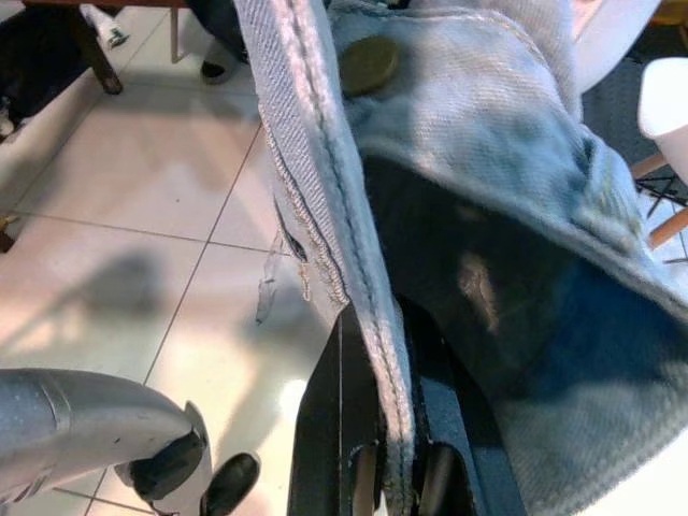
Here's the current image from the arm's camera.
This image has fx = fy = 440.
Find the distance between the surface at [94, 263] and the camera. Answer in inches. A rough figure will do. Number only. 38
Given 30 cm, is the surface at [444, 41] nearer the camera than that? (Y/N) Y
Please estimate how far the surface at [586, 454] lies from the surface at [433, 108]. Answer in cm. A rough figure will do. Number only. 8
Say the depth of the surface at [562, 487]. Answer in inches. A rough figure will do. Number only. 4
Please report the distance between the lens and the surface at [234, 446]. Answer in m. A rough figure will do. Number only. 0.76
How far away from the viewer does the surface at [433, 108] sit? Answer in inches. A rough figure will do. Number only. 4
